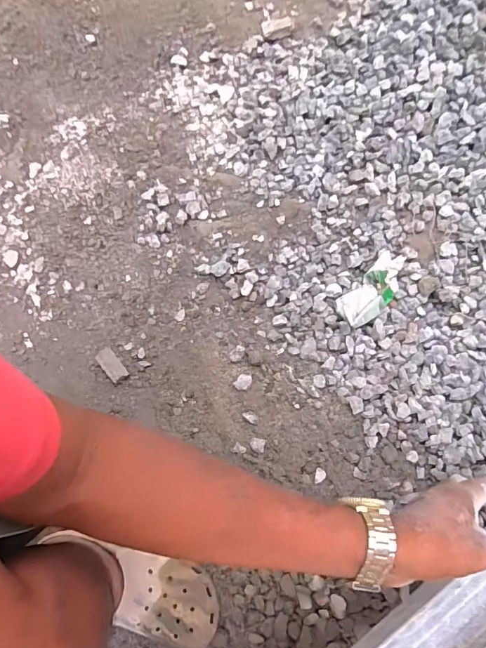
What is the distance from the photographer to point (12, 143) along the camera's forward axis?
2.744ft

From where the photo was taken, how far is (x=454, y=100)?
2.884 ft

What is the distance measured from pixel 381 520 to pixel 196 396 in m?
0.427

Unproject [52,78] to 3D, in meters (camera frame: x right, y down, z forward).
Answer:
(-0.348, -0.433, 0.900)

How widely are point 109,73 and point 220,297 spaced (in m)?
0.489

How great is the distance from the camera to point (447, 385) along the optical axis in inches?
26.90

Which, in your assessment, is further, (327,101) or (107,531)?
(327,101)

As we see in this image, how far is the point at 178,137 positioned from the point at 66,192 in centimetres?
22.5

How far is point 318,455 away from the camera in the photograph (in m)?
0.638

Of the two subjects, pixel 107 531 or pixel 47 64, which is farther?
pixel 47 64

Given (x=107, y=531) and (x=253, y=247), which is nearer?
(x=107, y=531)

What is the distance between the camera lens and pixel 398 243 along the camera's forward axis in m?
0.804

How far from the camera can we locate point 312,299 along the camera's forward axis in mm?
749

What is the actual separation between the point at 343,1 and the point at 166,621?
46.14 inches

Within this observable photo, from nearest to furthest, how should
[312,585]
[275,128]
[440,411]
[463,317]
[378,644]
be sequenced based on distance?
[378,644] < [312,585] < [440,411] < [463,317] < [275,128]

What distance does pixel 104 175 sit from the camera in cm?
80.2

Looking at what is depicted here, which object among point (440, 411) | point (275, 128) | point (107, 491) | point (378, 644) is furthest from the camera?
point (275, 128)

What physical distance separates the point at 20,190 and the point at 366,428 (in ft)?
2.335

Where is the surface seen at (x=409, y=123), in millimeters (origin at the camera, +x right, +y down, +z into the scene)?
(312, -357, 867)

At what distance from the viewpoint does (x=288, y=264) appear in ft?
2.528

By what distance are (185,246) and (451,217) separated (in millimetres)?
491

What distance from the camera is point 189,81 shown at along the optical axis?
35.23 inches

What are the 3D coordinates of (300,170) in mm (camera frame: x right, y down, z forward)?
(107, -263, 834)
